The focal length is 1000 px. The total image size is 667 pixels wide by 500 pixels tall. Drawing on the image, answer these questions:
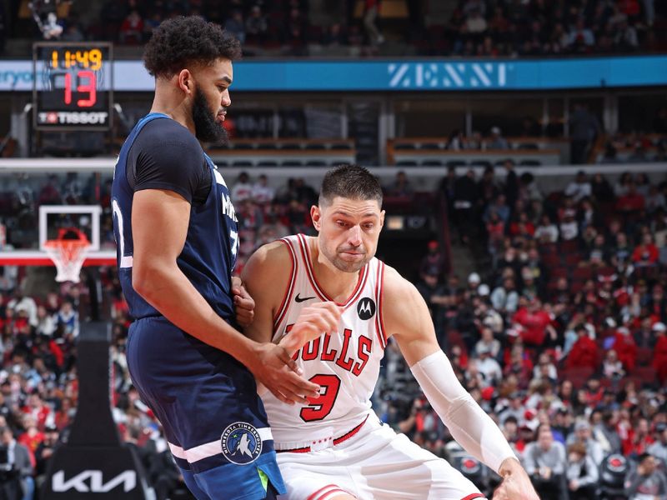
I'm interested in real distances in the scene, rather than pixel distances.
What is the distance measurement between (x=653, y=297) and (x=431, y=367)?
1285 cm

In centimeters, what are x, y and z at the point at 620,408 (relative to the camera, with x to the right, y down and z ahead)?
(361, 199, 1250)

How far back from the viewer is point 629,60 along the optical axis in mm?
21562

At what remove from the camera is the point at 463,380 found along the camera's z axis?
13406 mm

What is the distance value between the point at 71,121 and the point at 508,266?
8.97 m

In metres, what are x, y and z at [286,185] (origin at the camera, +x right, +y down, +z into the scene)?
(-0.98, -1.34, 20.62)

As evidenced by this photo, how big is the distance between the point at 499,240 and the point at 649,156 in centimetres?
491

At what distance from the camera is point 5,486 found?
35.2ft

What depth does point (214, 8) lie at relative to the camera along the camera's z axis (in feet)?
74.8

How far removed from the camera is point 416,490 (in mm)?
3883

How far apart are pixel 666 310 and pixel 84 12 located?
15.2 meters

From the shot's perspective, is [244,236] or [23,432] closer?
[23,432]

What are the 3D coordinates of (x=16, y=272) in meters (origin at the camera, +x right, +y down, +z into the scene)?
(-5.47, 0.38, 17.17)

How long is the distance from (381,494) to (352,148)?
18709 millimetres

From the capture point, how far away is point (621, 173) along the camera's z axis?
20891mm

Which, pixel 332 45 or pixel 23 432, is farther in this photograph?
pixel 332 45

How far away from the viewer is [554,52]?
71.6ft

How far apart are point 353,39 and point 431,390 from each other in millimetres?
19291

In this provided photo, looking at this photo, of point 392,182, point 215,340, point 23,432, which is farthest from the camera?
point 392,182

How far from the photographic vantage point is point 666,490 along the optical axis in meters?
11.1

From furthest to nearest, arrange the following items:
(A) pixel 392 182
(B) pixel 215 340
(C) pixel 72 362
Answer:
(A) pixel 392 182
(C) pixel 72 362
(B) pixel 215 340

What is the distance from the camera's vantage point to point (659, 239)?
1773 centimetres
